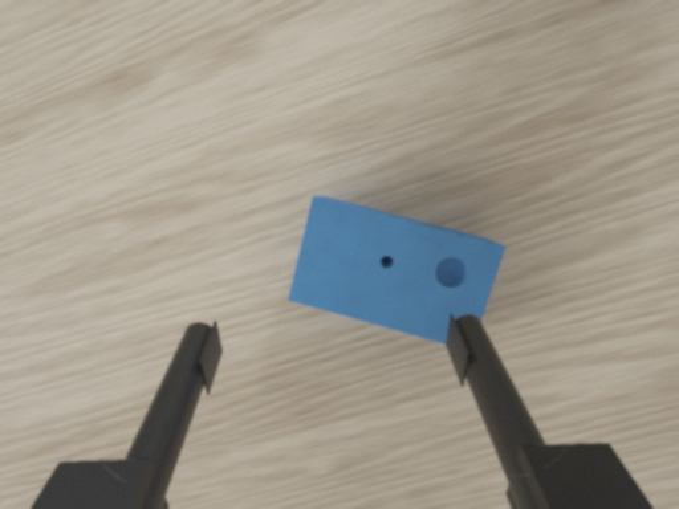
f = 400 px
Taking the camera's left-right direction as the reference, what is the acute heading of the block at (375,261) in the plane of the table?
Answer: about 14°
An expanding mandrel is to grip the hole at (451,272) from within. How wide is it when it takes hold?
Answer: about 0.014 m
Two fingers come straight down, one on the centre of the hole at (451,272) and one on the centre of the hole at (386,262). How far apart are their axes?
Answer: about 0.029 m
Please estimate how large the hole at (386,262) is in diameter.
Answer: about 0.006 m
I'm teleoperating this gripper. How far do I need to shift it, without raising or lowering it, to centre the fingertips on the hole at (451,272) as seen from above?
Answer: about 0.050 m
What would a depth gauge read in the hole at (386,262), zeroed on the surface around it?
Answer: about 0.011 m
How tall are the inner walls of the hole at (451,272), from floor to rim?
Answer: about 0.006 m
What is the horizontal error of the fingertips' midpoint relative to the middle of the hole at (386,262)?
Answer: about 0.026 m
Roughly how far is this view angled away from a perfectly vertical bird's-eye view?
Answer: about 11°
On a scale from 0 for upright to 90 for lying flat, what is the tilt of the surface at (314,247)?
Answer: about 90°
